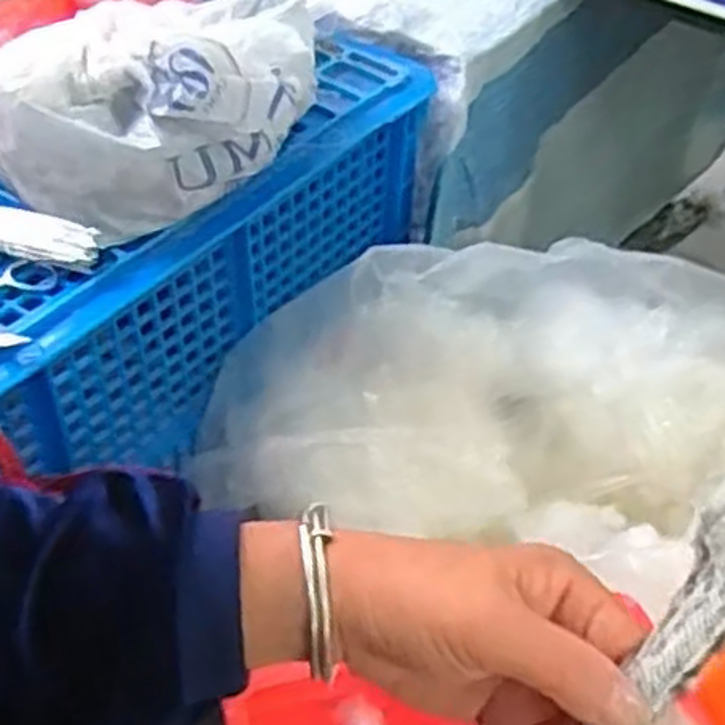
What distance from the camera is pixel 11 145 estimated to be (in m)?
0.598

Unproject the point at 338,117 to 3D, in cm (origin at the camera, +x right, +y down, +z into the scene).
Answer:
(-1.8, -18.4, 74.1)

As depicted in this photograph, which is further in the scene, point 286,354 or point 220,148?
point 286,354

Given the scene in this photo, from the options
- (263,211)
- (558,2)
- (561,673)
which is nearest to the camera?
(561,673)

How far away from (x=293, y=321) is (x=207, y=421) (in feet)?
0.324

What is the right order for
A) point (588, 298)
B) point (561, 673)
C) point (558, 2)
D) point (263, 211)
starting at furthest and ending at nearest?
point (558, 2)
point (588, 298)
point (263, 211)
point (561, 673)

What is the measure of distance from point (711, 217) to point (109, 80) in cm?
115.6

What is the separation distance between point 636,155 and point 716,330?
51.2 centimetres

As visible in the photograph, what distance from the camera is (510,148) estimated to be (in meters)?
0.916

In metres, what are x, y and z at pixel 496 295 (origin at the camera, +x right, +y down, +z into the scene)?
(0.104, -0.052, 0.782)

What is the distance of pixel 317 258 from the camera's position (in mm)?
788

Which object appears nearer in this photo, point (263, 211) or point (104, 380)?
point (104, 380)

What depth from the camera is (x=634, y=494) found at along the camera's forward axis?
0.785m

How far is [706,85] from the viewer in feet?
4.485

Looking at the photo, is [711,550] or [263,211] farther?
[263,211]

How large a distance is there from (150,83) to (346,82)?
0.218 m

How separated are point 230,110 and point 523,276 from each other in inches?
10.92

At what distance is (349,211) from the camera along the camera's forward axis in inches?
31.21

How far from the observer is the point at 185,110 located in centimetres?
59.3

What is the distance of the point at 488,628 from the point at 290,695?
23.1 cm

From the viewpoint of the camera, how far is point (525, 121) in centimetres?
92.3

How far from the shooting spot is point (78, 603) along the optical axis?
1.252ft

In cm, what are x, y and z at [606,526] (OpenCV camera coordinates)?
(18.1, 12.2, 76.4)
